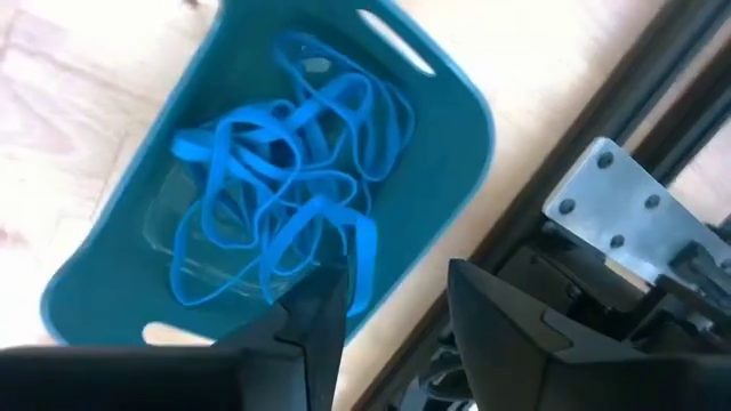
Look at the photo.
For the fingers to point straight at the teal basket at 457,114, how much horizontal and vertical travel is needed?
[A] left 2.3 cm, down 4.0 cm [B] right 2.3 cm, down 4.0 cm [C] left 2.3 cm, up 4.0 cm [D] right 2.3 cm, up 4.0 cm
D

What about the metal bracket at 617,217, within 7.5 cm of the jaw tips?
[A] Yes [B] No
B

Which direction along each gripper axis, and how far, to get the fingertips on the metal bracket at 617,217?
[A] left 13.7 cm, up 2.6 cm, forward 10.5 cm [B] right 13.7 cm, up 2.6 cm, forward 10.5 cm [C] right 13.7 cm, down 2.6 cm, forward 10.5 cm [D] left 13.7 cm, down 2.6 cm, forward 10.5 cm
C

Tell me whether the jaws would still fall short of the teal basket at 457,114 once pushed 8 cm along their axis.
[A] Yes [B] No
B

